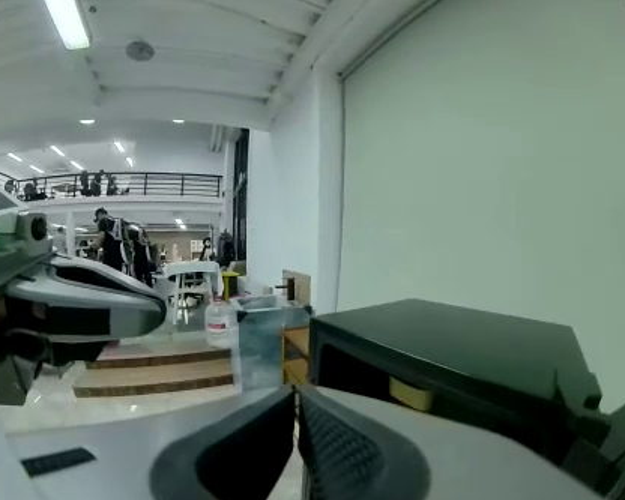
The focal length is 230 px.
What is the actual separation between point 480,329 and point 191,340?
2604 millimetres

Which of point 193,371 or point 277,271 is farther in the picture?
point 277,271

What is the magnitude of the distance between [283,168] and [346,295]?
1423 millimetres

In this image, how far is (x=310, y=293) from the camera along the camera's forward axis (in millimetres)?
1633

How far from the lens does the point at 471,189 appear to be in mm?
858

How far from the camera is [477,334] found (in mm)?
305

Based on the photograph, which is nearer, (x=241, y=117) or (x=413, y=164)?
(x=413, y=164)

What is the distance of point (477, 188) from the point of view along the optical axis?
83.7 centimetres

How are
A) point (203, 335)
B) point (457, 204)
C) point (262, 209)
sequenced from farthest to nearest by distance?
1. point (262, 209)
2. point (203, 335)
3. point (457, 204)

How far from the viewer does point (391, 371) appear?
0.25 metres

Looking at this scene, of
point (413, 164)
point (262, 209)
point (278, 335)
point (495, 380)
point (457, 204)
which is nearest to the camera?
point (495, 380)

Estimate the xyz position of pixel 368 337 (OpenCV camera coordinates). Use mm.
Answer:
(81, 121, 301)

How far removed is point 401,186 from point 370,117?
1.934ft

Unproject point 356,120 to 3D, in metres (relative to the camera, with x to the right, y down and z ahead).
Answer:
(0.323, -0.930, 1.538)

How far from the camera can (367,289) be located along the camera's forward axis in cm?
138.9

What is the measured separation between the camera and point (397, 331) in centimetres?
32.9

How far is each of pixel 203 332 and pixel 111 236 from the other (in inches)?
113.62

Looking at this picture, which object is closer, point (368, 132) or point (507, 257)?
point (507, 257)

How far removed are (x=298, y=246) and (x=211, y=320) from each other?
122.9cm

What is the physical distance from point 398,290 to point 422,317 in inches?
31.89

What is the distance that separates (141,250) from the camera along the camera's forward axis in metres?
4.62

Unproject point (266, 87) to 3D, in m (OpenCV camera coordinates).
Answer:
(-0.480, -1.825, 2.262)

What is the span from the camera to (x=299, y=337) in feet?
4.24
